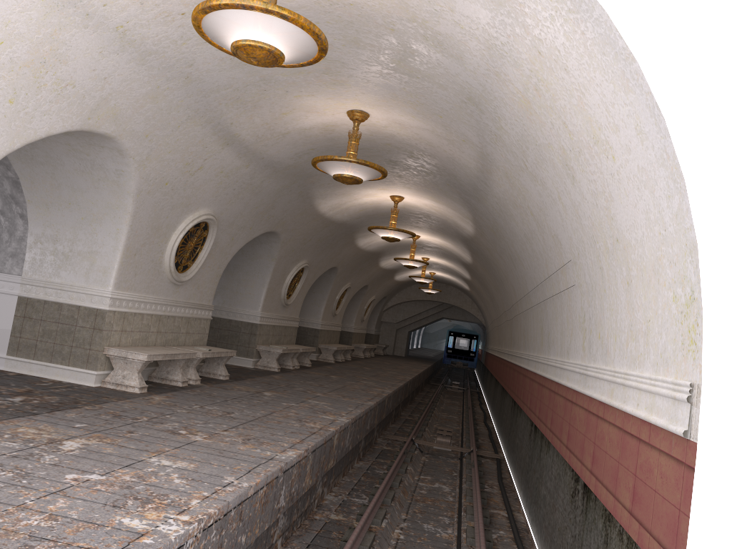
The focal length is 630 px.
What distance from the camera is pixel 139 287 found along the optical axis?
8.74m

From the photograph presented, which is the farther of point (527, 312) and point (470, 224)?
point (470, 224)

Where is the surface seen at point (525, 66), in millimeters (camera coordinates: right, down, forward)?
(1156, -1503, 4589)

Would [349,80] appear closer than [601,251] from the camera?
No

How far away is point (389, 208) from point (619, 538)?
10684 millimetres

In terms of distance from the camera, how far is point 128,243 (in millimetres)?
8184

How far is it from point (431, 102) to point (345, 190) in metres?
5.47

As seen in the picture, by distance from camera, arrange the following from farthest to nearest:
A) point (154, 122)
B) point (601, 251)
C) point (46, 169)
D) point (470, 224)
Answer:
1. point (470, 224)
2. point (46, 169)
3. point (154, 122)
4. point (601, 251)

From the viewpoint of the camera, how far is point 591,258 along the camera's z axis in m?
5.25

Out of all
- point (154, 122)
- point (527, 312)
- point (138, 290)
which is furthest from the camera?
point (527, 312)

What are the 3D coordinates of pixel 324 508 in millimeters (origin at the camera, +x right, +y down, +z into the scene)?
(-515, 2882, 7805)

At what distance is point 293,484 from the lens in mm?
5821

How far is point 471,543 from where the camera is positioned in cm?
725

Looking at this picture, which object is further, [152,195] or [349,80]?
[152,195]

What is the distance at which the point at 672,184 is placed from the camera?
3155 mm

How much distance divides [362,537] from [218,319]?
834 cm

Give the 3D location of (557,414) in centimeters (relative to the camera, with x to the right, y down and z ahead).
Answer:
(208, 152, 686)

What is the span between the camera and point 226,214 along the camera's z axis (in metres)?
10.3

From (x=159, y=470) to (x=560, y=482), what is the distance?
422 cm

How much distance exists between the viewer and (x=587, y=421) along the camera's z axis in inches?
209

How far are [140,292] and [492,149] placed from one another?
513cm

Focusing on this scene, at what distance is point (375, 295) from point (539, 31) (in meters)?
23.8

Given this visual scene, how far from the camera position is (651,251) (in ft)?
12.0
